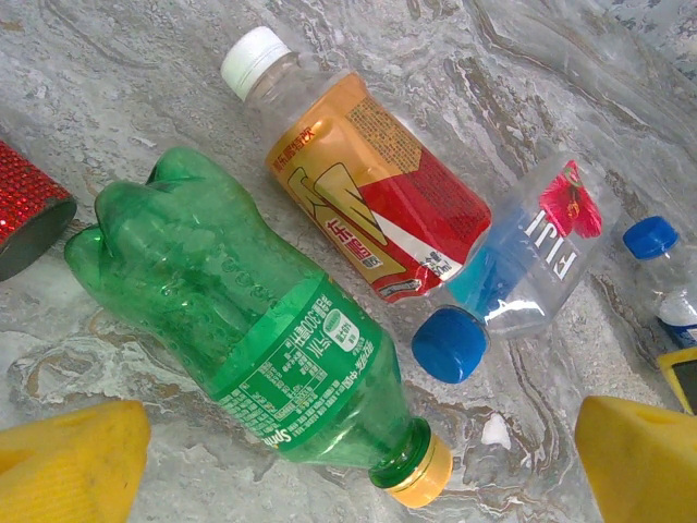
For the spot at pixel column 236, row 455 and the spot at pixel column 321, row 372, how much farther from the camera is the first (metres)?
=> 0.038 metres behind.
For the spot at pixel column 527, row 180 and the spot at pixel column 68, row 380, how much farther from the camera is the first (metres)?
=> 0.102 metres behind.
For the spot at pixel column 657, row 156 and the green bottle at pixel column 252, row 349, how much farther from the camera is the first (metres)?
=> 0.262 metres behind.
Please tell me the depth of the spot at pixel column 426, row 350 as seen from the camera. Answer in metres.
=> About 0.191 metres.
How far does the camera sit from the spot at pixel column 525, row 257 (metres)?
=> Depth: 0.200 metres.
